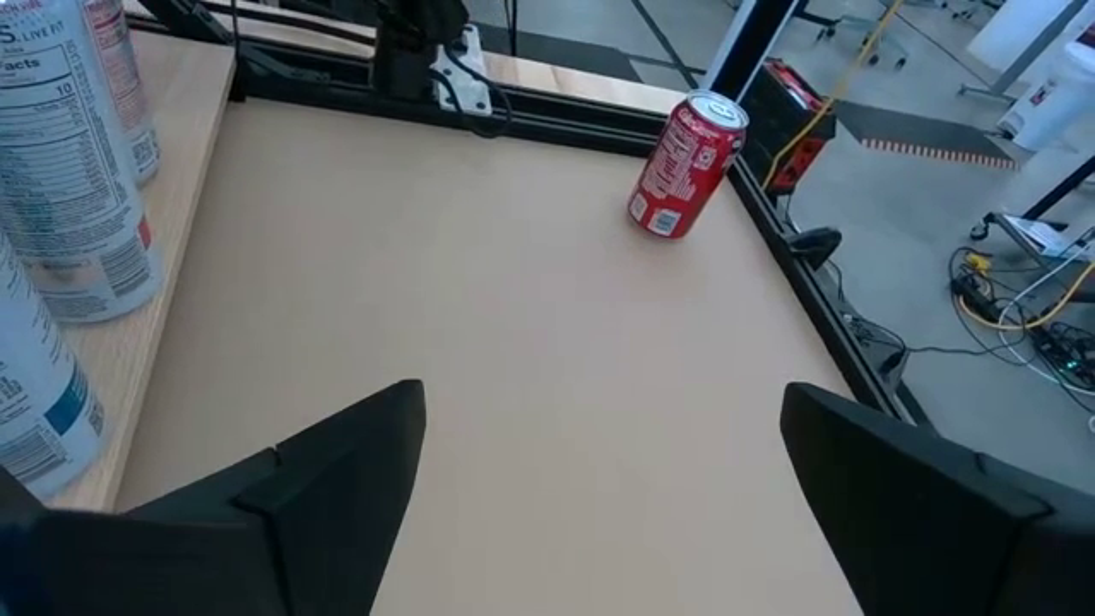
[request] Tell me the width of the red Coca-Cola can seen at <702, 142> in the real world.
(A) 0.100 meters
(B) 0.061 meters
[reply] (B) 0.061 meters
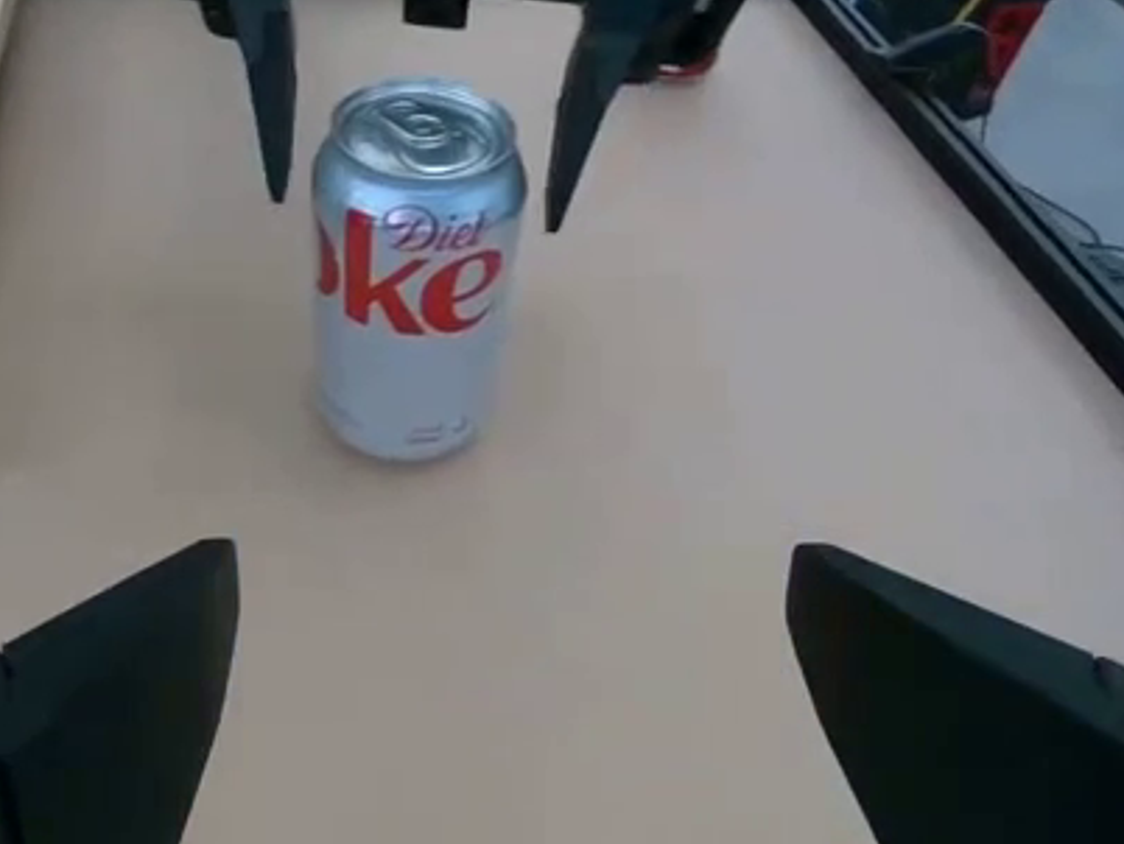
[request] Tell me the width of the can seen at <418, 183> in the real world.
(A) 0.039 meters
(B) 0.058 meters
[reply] (B) 0.058 meters
